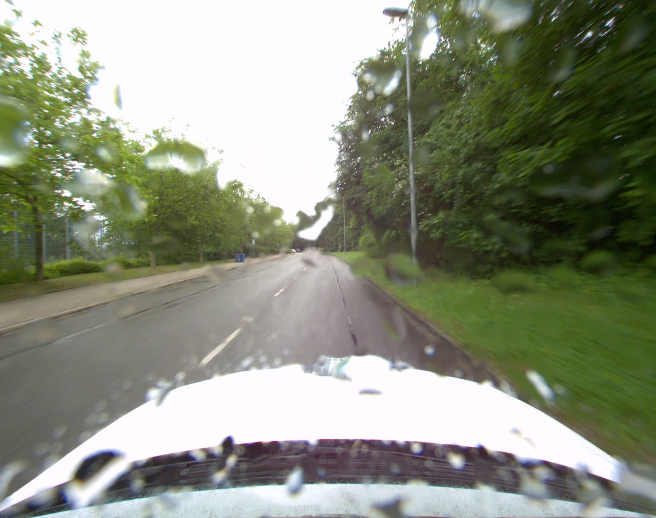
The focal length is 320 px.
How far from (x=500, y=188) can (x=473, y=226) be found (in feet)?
4.58

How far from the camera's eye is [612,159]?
15.6ft

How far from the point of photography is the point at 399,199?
11.9 m

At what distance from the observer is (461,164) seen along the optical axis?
928cm

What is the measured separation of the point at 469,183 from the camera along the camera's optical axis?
9.27 m

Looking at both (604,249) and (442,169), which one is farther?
(442,169)

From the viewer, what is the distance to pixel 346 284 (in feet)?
41.8

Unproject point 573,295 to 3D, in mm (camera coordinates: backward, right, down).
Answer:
(-5197, 3974, 581)

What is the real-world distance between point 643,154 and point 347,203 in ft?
49.9

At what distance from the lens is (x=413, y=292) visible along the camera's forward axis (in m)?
8.42

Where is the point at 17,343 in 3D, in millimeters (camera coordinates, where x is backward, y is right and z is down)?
(-5645, -5508, 1470)

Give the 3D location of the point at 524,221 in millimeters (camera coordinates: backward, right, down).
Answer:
(-8412, 5196, -990)

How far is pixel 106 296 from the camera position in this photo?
11.3 m

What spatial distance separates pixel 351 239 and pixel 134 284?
50.7 metres

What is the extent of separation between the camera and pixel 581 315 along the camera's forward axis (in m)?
4.48

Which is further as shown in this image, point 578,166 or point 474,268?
point 474,268

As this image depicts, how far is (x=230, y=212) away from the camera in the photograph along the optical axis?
115ft

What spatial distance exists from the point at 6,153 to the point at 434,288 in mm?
10146

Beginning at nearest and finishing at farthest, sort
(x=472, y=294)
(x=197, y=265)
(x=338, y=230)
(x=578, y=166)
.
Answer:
(x=578, y=166) → (x=472, y=294) → (x=197, y=265) → (x=338, y=230)

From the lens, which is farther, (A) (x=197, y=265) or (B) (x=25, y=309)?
(A) (x=197, y=265)

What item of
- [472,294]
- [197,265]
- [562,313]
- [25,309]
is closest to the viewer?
[562,313]

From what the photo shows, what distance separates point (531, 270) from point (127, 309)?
10.5m

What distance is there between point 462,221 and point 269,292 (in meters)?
6.48
